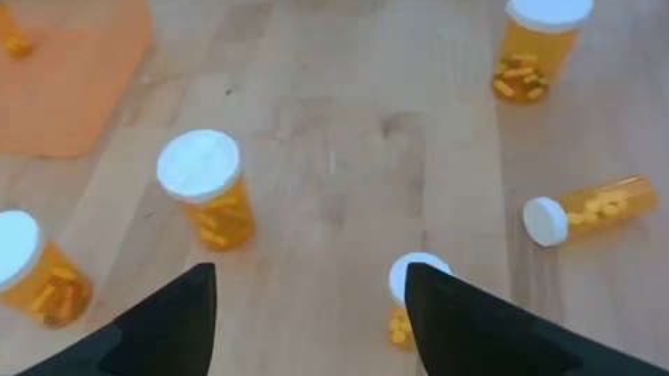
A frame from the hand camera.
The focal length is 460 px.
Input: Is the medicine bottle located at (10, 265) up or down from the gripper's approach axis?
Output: down
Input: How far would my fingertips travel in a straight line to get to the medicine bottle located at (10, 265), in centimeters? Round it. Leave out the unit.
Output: 18
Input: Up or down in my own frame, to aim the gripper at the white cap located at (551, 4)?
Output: up
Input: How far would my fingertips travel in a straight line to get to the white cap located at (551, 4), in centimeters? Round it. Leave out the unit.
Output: 26
